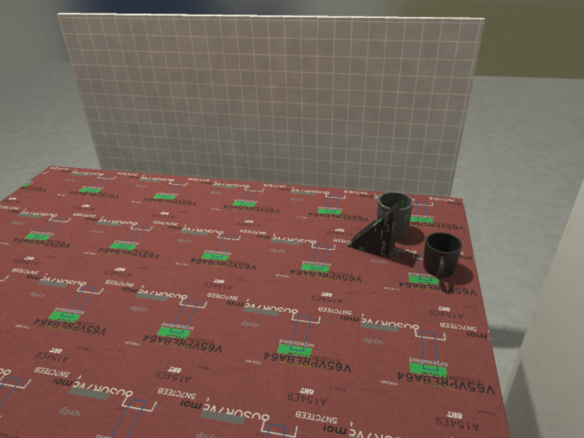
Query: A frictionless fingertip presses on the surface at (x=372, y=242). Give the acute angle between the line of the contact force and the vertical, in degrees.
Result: About 90 deg.
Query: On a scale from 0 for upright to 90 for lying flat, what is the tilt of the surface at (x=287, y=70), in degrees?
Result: About 0 deg.
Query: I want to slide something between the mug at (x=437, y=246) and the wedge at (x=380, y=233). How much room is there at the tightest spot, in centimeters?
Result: About 7.1 cm.
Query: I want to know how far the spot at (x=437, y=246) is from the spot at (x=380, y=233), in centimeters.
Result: About 13.0 cm.
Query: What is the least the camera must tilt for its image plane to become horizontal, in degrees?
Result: About 56 deg.
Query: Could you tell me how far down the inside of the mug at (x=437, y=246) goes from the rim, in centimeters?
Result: About 6.6 cm.
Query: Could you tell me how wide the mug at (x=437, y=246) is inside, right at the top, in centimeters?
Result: About 6.7 cm.
